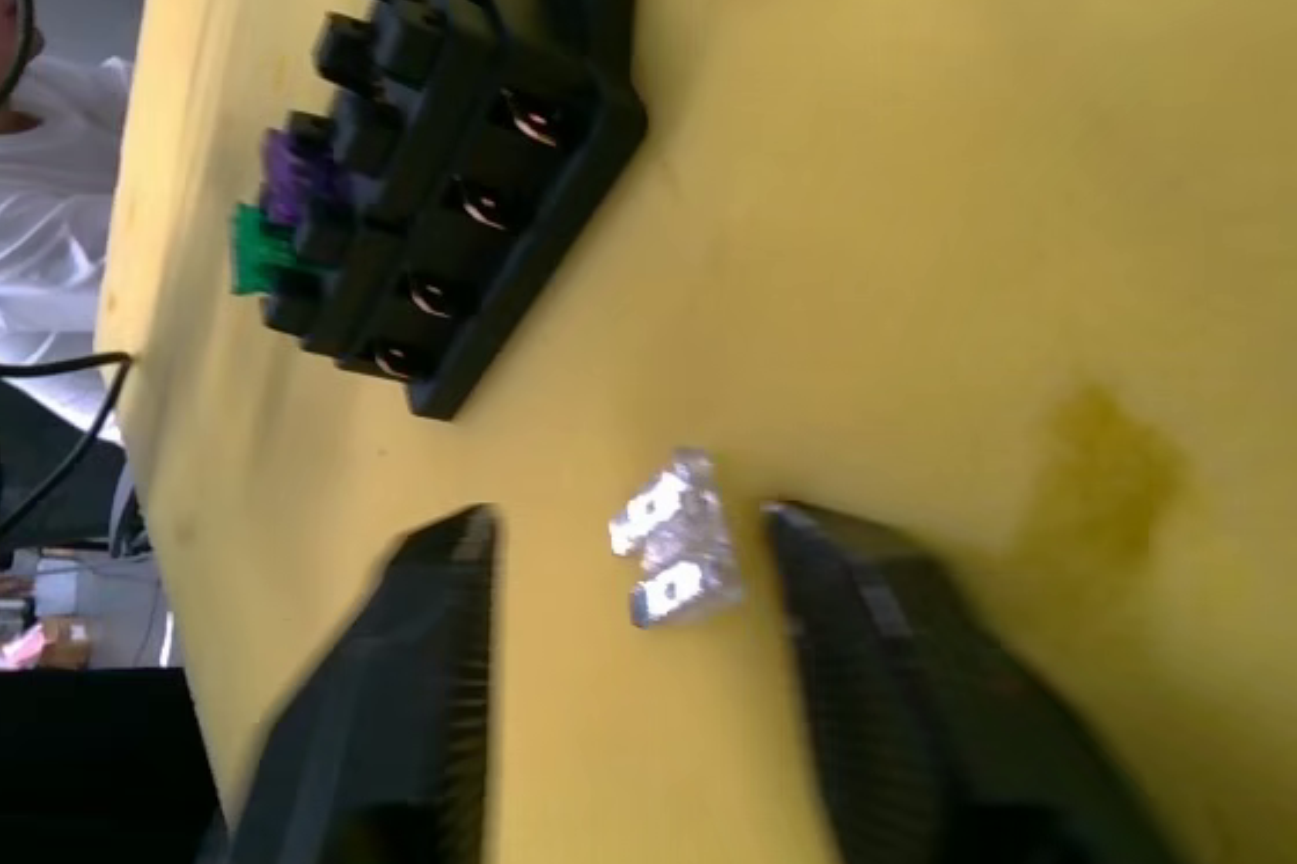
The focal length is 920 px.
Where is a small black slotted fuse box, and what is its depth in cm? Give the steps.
Location: (420, 209)
Edge pixels: (335, 98), (592, 215)
Apparent size = √((592 − 335)² + (215 − 98)²) = 282 px
True size ≈ 4.0 cm
Depth = focal length × true size ÷ apparent size = 920 × 4.0 ÷ 282 = 13.0 cm
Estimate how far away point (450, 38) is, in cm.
11.3
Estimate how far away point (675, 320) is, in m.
0.118
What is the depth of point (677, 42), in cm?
12.2
